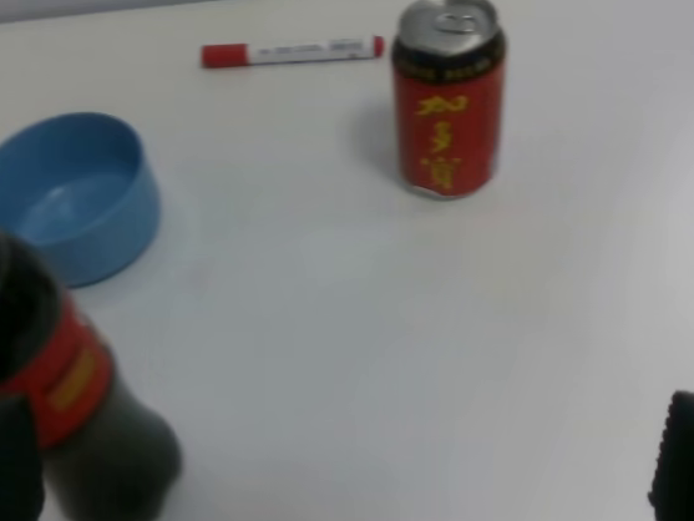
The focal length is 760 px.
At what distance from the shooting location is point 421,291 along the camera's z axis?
1.526ft

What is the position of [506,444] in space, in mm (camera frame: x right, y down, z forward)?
(83, 96, 400)

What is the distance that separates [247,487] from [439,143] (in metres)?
0.227

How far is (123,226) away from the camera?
473 mm

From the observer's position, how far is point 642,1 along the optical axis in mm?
616

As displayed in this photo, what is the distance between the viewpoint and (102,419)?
1.004 feet

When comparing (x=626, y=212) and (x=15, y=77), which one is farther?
(x=15, y=77)

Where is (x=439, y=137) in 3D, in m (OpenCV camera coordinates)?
(0.055, -0.074, 0.456)

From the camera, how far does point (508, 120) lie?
54.9 centimetres

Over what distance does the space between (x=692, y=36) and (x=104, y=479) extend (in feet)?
1.700

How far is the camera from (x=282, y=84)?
0.600 metres

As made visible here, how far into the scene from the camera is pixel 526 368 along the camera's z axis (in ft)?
1.397

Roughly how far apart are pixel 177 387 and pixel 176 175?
17.4cm

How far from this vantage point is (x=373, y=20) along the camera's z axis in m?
0.639

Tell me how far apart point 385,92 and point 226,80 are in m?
0.131

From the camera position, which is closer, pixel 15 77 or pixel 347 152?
pixel 347 152

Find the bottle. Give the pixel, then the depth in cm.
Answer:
(23, 384), 25.9 cm
